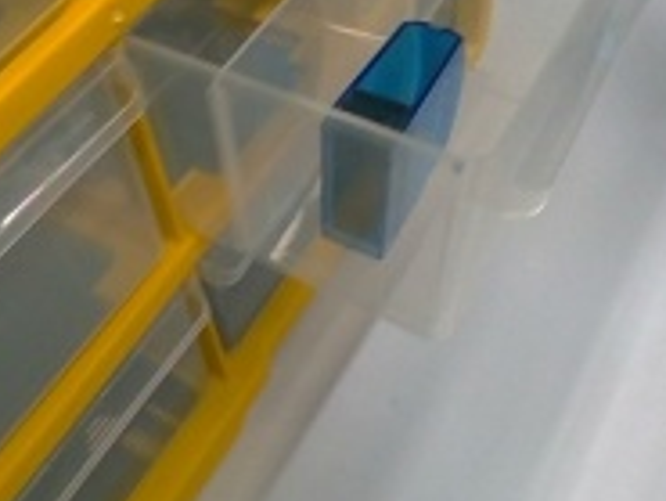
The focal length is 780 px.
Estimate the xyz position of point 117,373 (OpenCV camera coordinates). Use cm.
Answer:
(-6.7, 3.8, 23.7)

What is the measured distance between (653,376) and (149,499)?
21.9 centimetres

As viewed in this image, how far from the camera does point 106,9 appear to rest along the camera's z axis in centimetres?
17.9

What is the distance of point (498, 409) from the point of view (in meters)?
0.345

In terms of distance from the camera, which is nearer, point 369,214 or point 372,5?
point 369,214

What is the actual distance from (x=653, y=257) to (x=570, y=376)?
7.9 cm

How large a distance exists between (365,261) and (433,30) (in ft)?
0.249

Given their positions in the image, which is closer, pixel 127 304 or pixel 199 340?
pixel 127 304

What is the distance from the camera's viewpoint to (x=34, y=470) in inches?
8.50

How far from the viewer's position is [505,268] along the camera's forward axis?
388 millimetres

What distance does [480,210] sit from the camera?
17.3 centimetres

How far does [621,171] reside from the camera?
0.422 meters

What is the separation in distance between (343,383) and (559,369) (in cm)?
9.5

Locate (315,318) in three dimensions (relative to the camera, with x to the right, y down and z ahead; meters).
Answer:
(-0.010, 0.033, 0.376)

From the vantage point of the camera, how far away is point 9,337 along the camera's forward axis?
0.193 m

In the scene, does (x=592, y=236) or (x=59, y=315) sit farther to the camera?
(x=592, y=236)

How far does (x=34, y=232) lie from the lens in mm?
186
